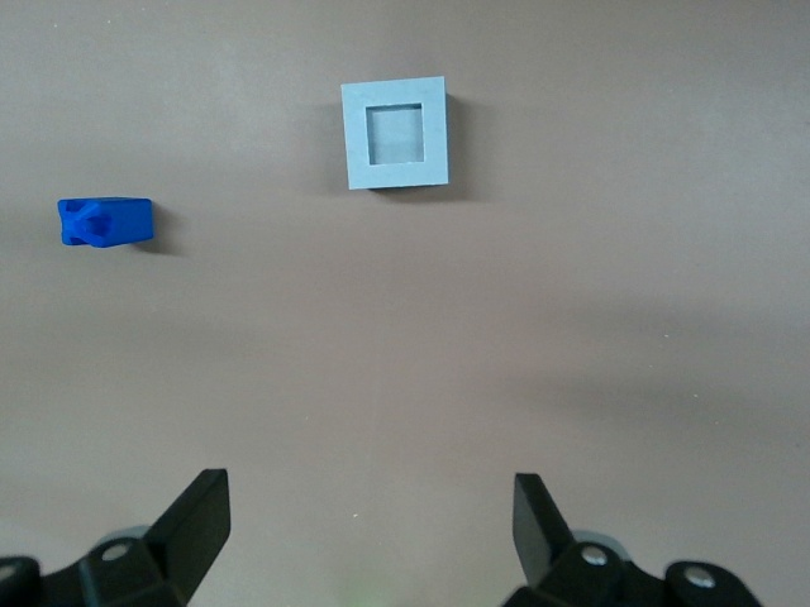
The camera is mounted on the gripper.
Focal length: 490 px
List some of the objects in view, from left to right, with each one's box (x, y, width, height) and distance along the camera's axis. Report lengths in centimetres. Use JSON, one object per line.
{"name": "blue plastic block", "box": [58, 197, 95, 51], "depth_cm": 49.1}
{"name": "blue plastic block", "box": [342, 77, 107, 113], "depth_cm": 44.3}

